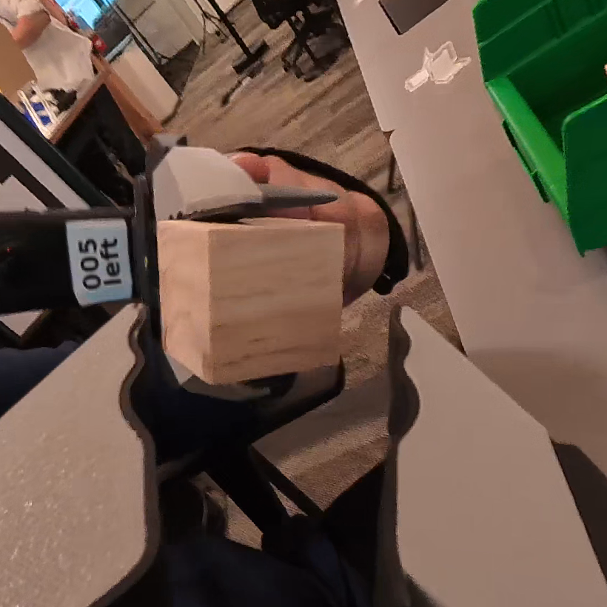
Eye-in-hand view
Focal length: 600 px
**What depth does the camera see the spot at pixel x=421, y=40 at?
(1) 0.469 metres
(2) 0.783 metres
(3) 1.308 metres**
2

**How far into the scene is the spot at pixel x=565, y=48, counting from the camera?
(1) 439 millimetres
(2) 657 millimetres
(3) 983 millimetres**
1

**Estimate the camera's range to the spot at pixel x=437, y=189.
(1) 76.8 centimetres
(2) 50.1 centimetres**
2

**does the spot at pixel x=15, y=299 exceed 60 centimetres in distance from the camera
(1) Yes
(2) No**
2

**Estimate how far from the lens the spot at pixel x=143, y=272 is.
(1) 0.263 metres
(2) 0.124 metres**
1

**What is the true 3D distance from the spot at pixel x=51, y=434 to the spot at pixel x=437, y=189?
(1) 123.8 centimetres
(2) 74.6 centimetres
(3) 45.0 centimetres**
3

